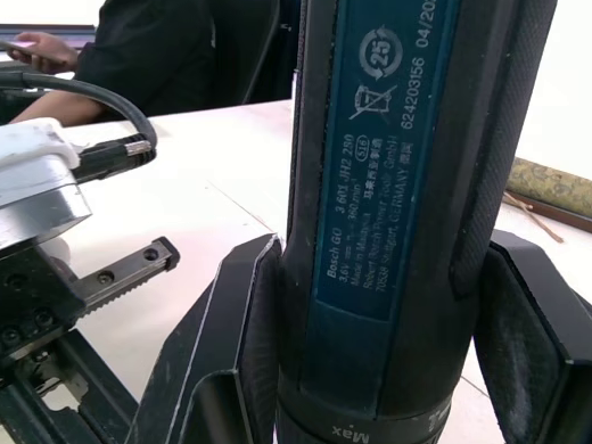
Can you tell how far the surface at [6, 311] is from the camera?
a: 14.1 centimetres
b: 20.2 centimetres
a: 14.1 centimetres
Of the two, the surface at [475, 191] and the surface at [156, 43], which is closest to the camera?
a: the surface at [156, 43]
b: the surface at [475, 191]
b: the surface at [475, 191]
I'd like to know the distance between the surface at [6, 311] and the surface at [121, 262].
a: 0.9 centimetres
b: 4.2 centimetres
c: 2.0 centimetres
b: 4.2 centimetres
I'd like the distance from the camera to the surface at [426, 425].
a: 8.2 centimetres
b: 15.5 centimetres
a: 8.2 centimetres
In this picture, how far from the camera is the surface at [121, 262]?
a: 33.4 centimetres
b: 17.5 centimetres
b: 17.5 centimetres
